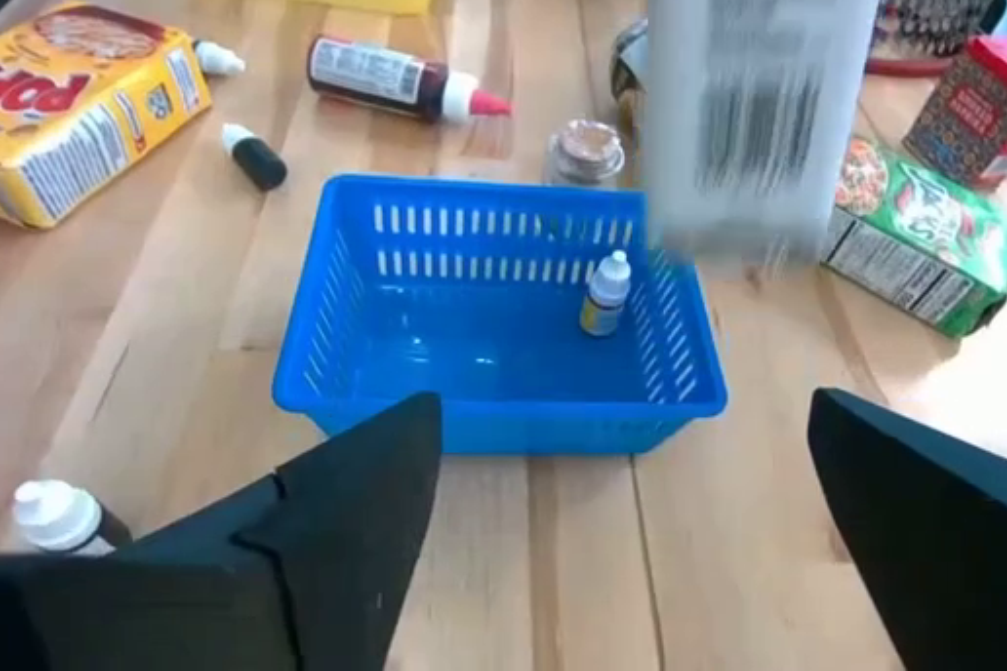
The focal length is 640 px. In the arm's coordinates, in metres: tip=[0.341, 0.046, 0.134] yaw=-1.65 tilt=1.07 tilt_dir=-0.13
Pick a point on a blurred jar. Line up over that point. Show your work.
Blurred jar: pixel (765, 104)
Where the gripper would land: (570, 644)
Error right in the picture ≈ 0.028 m
Error up in the picture ≈ 0.070 m
Picture right, in the arm's axes = (cos(yaw), sin(yaw)) = (cos(-1.65), sin(-1.65)) = (-0.079, -0.997)
Picture up, in the arm's axes = (-sin(yaw), cos(yaw)) = (0.997, -0.079)
Move = error right * picture right + error up * picture up = 0.028 * (-0.079, -0.997) + 0.070 * (0.997, -0.079) = (0.068, -0.033) m
Goal = tip + move = (0.341, 0.046) + (0.068, -0.033) = (0.409, 0.013) m
Length of the move = sqrt(0.068^2 + (-0.033)^2) = 0.076 m
Lined up before the move (within 0.02 m)? 0.076 >= 0.02, so no
